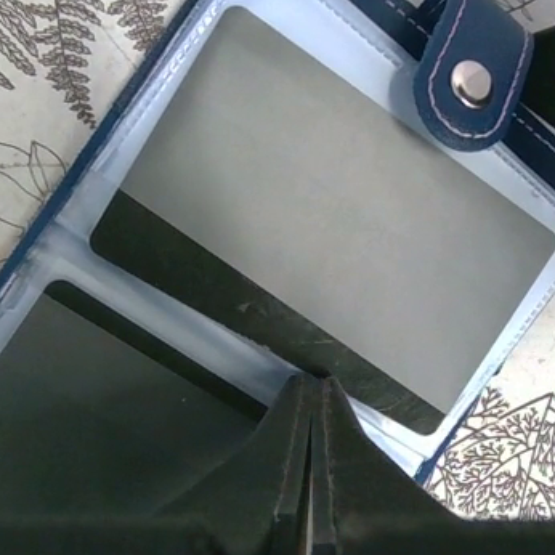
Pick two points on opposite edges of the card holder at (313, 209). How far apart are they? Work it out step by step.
Actual span ≈ 9.8 cm
Opposite edges: (63, 183), (438, 447)
Apparent span = √((438 - 63)² + (447 - 183)²) = 459 px
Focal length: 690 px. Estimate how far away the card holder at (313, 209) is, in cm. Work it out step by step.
Depth = focal length · actual span / apparent span = 690 · 9.8 / 459 = 14.7 cm
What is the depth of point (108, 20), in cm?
13.5
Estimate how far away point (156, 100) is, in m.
0.130
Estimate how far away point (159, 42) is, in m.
0.139
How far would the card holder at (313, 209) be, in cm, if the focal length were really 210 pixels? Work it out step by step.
Depth = focal length · actual span / apparent span = 210 · 9.8 / 459 = 4.5 cm
